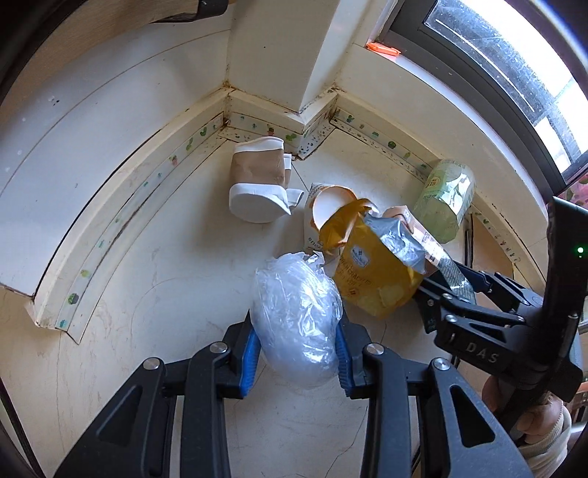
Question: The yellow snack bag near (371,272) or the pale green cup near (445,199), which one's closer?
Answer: the yellow snack bag

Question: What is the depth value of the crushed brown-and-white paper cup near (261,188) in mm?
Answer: 146 mm

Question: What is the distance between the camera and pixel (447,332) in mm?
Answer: 100 mm

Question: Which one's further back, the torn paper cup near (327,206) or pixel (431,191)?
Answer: pixel (431,191)

